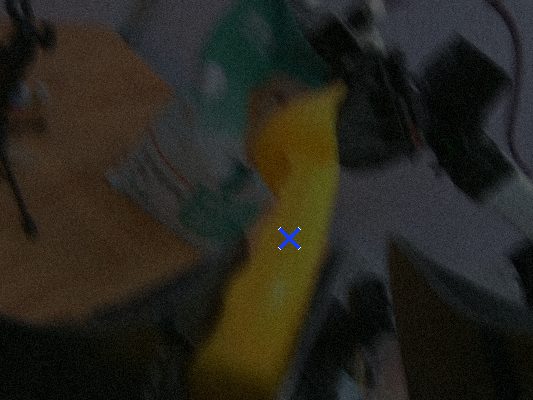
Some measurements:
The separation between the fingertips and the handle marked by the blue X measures 0.027 meters.
